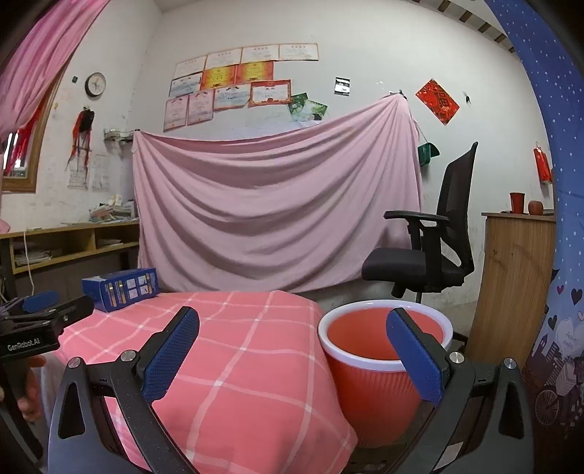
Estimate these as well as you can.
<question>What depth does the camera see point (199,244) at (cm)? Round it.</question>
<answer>127 cm</answer>
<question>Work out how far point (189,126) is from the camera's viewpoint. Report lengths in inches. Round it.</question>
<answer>50 in</answer>
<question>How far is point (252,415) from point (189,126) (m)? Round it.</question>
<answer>1.61 m</answer>
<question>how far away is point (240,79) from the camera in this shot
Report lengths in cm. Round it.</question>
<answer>123 cm</answer>
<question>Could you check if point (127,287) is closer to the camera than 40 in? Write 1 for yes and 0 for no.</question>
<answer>1</answer>
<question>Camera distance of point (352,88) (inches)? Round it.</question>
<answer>48 in</answer>
